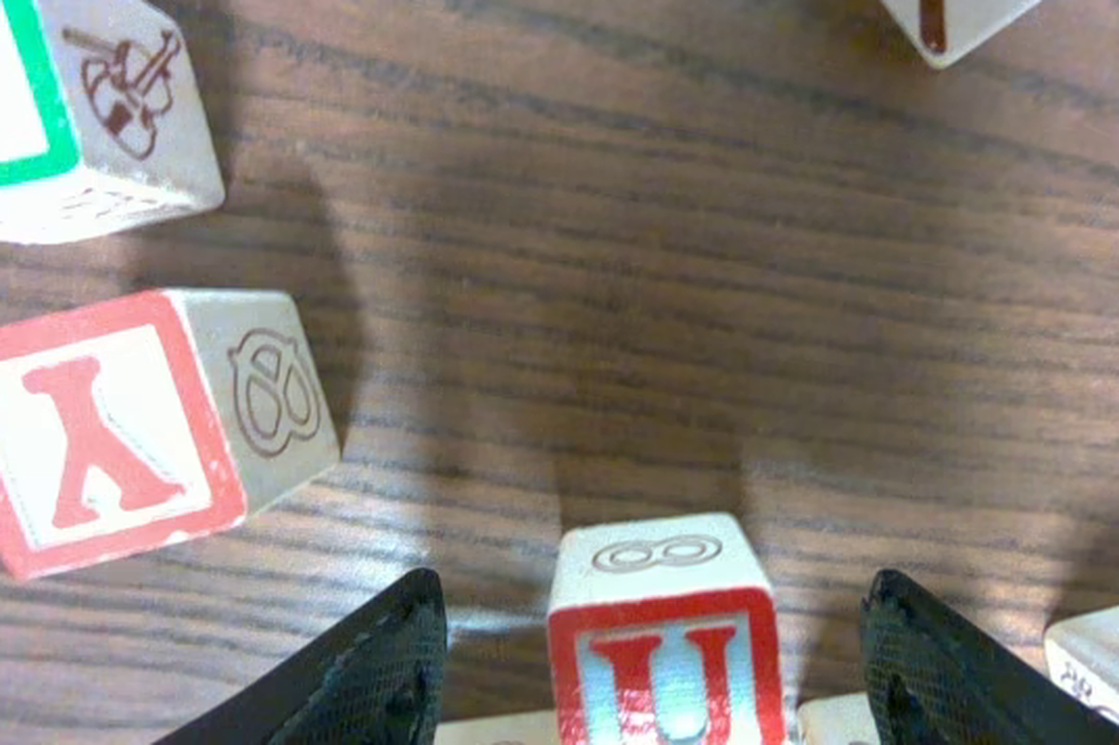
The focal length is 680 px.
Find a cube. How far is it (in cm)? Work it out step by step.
Pixel: (153, 422)
Endpoints: (115, 301), (175, 542)
Size in the image = √((175 − 115)² + (542 − 301)²) = 248 px
Physical size ≈ 3.0 cm
Distance from the camera = focal length × physical size / size in the image = 680 × 3.0 / 248 = 8.2 cm
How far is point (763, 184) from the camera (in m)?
0.11
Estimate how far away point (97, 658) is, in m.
0.12
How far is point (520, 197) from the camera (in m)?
0.11
